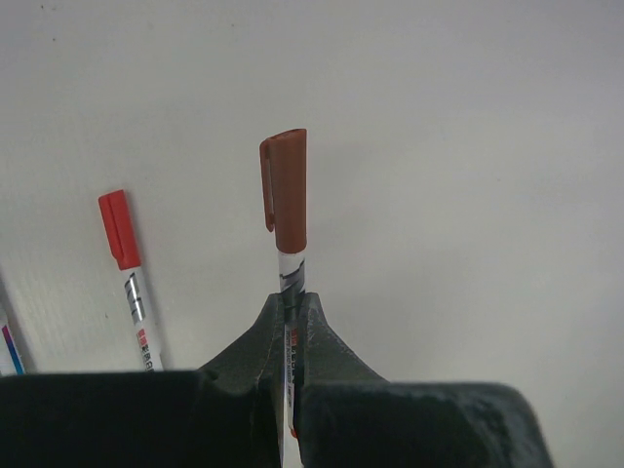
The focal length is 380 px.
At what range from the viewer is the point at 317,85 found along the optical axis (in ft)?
0.806

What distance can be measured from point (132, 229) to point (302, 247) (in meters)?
0.113

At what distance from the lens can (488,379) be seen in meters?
0.291

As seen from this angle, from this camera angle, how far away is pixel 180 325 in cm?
20.9

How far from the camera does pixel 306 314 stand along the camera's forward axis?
4.63 inches

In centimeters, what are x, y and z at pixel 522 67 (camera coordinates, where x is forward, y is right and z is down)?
(31.8, 17.4, -14.4)

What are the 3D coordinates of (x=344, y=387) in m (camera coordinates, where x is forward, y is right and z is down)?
(0.034, 0.002, 0.013)

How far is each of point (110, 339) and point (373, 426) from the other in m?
0.202

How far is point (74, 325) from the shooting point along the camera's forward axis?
0.621 feet

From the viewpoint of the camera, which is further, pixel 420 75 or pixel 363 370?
pixel 420 75

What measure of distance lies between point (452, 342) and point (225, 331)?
166 mm

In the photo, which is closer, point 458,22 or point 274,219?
point 274,219

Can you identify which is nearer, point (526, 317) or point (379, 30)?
point (379, 30)

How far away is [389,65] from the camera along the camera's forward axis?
26.7cm

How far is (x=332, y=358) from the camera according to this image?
8.6 cm

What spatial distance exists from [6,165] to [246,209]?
118mm

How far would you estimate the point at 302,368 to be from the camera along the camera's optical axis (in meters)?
0.080

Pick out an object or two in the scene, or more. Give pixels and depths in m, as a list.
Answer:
- dark red cap (285,191): 0.119 m
- silver pen (292,276): 0.135 m
- red-capped pen (121,230): 0.191 m
